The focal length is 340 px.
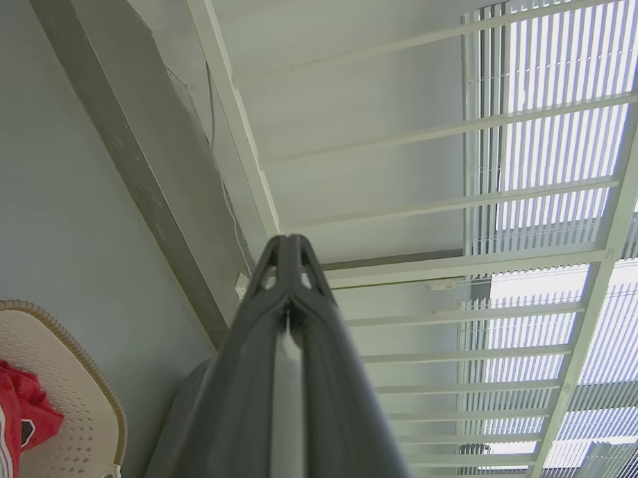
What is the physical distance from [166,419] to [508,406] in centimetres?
122.2

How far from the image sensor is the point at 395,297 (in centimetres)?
119.2

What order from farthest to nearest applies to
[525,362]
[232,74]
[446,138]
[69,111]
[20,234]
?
[525,362], [446,138], [232,74], [69,111], [20,234]

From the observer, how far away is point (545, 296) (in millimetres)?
1105

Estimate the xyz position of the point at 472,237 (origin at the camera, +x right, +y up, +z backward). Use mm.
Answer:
(433, 5, -1031)

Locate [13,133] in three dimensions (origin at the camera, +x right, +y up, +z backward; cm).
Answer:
(-45.4, 15.7, -43.8)

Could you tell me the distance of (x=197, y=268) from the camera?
80.4 centimetres

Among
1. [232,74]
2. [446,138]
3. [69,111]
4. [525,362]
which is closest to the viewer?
[69,111]

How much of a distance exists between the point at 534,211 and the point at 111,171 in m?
1.044

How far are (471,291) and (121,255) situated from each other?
99.7 cm

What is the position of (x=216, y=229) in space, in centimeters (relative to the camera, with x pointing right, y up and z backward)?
(-28.7, 2.7, -92.4)

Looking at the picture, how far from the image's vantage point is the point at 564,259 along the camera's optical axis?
92.2 cm

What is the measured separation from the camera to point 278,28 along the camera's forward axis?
29.42 inches

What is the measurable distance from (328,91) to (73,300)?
0.721m

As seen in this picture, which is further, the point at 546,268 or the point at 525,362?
the point at 525,362

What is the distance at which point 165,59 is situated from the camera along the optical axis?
0.772m

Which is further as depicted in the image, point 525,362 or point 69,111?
point 525,362

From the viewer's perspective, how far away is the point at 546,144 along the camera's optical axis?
2.841ft

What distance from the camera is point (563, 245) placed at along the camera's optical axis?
0.953 meters

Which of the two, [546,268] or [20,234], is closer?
[20,234]

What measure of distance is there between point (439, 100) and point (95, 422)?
3.128 feet

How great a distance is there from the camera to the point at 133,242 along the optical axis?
0.681m

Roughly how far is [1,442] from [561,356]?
142.6 centimetres
